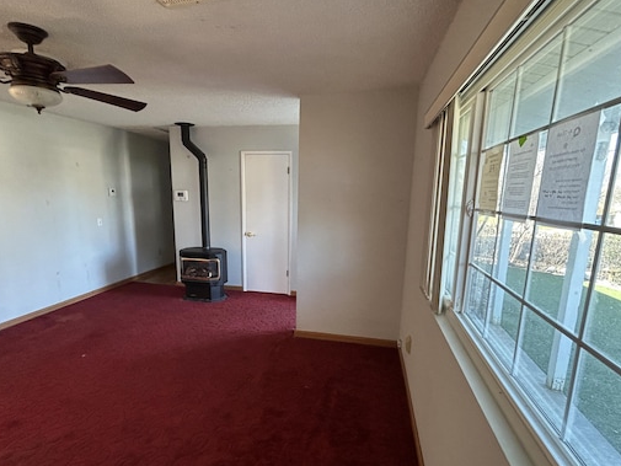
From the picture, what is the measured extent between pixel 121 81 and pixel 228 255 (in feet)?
10.4

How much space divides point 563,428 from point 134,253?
5.81m

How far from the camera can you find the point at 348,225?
10.4ft

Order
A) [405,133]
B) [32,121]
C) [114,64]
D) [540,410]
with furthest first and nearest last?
[32,121]
[405,133]
[114,64]
[540,410]

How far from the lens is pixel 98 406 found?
215 cm

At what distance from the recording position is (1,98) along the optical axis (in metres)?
3.27

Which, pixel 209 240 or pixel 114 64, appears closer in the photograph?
pixel 114 64

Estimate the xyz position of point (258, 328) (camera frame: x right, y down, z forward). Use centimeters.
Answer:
(-59, 109, 355)

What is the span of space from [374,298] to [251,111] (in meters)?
2.47

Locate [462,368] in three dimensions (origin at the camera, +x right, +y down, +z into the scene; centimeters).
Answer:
(56, 50, 118)

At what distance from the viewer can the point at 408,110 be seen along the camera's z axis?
2.94 m

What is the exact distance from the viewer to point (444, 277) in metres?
1.79

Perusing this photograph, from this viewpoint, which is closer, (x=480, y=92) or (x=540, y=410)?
(x=540, y=410)

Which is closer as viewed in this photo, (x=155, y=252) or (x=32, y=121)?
(x=32, y=121)

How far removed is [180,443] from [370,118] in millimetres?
2912

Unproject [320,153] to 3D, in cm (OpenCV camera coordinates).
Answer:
(9, -76, 314)

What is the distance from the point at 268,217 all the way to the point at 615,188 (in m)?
4.18

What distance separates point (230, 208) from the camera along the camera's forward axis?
4.77 metres

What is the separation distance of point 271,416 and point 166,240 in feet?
16.3

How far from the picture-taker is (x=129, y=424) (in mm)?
1974

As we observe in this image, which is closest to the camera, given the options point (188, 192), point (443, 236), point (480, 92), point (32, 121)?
point (480, 92)

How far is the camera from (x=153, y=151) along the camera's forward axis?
5706 millimetres

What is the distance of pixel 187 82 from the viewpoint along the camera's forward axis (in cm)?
272
